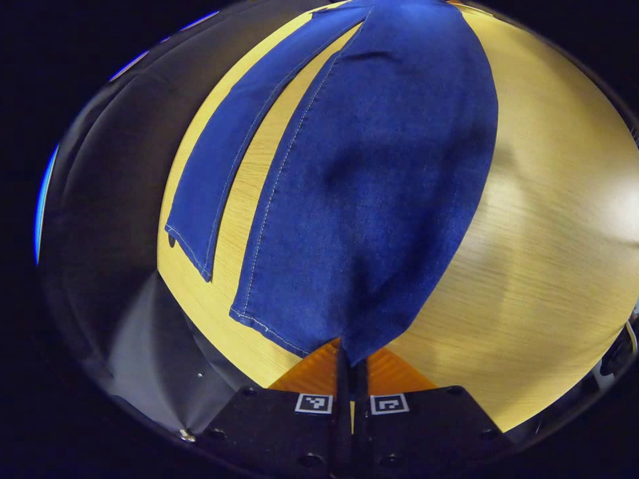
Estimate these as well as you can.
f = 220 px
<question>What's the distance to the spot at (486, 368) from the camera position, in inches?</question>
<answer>3.2 inches</answer>
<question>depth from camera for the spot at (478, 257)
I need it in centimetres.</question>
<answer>9.3 centimetres</answer>
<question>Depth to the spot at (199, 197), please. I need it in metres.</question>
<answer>0.264 metres</answer>
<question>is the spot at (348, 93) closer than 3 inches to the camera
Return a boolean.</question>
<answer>false</answer>
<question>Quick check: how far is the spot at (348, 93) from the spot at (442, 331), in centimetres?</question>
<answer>21.2 centimetres</answer>
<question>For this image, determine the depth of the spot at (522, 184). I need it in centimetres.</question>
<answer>7.7 centimetres</answer>
